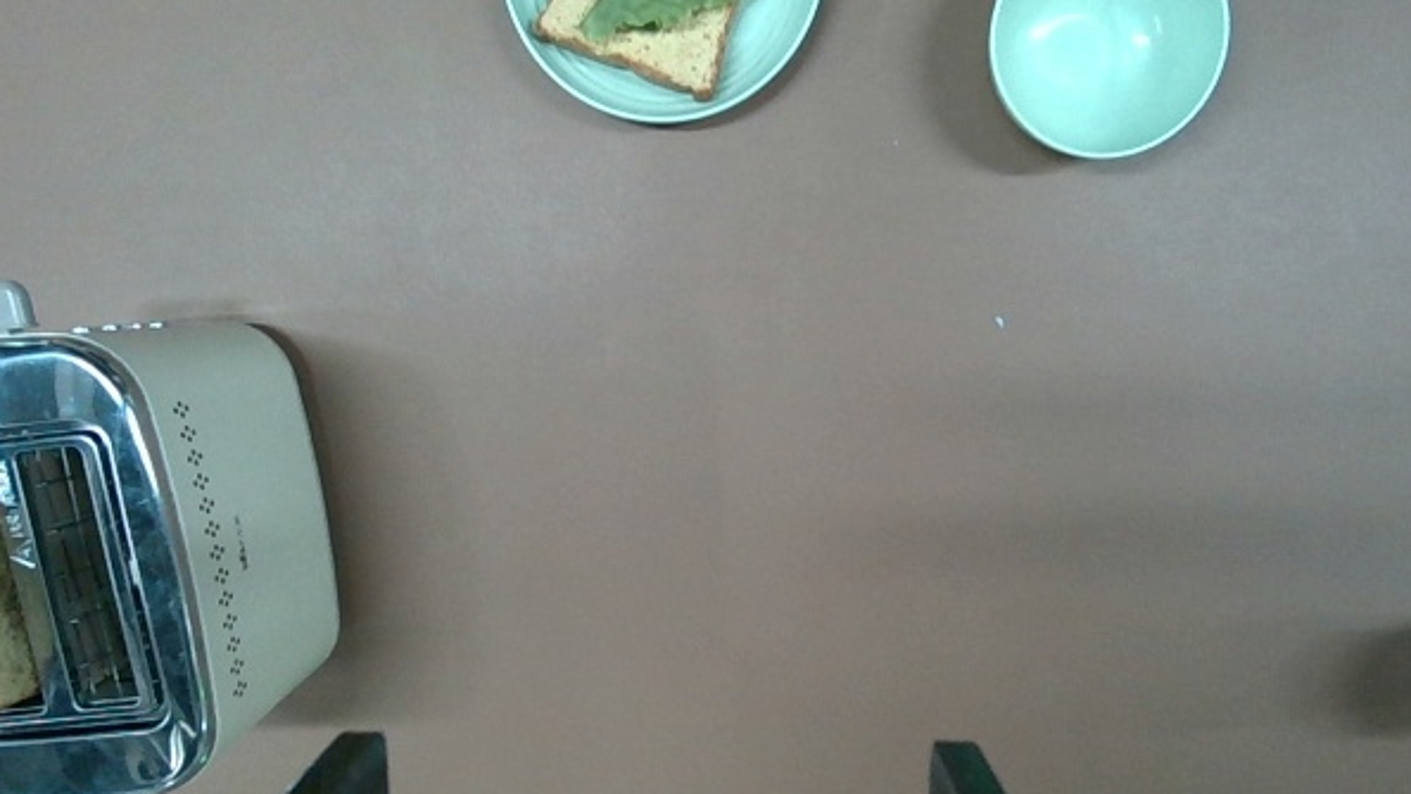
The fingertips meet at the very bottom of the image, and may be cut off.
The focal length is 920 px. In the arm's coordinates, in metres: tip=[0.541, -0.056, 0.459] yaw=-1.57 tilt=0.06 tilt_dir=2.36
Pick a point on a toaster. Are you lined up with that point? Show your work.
Toaster: pixel (143, 450)
Spot straight below the gripper: (731, 446)
Gap right in the image ≈ -0.289 m
Gap up in the image ≈ 0.024 m
Image right, in the arm's axes = (cos(yaw), sin(yaw)) = (cos(-1.57), sin(-1.57)) = (0.001, -1.000)
Image up, in the arm's axes = (-sin(yaw), cos(yaw)) = (1.000, 0.001)
Move = gap right · image right + gap up · image up = -0.289 · (0.001, -1.000) + 0.024 · (1.000, 0.001) = (0.024, 0.289) m
Goal = tip + move = (0.541, -0.056) + (0.024, 0.289) = (0.565, 0.233) m
Distance to move = √(0.024² + 0.289²) = 0.290 m
Lined up (within 0.02 m)? 0.290 ≥ 0.02, so no
